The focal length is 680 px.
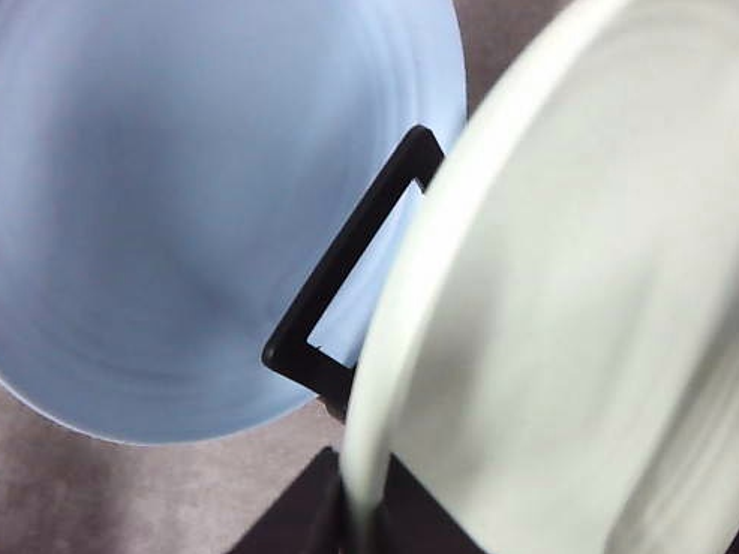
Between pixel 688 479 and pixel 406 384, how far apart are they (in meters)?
0.139

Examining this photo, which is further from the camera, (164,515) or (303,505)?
(164,515)

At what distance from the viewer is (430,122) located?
274mm

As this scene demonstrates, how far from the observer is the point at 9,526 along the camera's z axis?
34.3cm

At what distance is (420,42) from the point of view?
10.38 inches

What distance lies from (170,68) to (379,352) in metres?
0.159

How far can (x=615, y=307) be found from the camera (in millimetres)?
158

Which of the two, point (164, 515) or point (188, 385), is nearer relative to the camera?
point (188, 385)

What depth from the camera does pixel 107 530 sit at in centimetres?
32.3

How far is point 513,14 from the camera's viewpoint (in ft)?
1.143

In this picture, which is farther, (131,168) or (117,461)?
(117,461)

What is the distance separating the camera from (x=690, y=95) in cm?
14.2

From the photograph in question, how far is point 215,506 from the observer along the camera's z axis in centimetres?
31.0

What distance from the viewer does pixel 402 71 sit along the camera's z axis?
0.880 ft

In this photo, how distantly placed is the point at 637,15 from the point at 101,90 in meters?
0.152

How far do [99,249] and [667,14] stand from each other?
17.4 cm

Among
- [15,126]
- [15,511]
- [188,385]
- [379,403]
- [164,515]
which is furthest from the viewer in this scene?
[15,511]

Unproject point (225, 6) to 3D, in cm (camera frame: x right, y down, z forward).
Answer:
(-4.6, -8.7, 22.2)

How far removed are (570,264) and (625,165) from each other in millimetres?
23

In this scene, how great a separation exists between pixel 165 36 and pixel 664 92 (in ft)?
0.485

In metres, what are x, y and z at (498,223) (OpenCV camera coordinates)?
(0.024, -0.010, 0.127)

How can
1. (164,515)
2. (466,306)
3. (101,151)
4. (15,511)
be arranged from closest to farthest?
(466,306), (101,151), (164,515), (15,511)

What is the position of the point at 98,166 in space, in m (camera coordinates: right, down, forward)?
(-0.085, -0.034, 0.212)
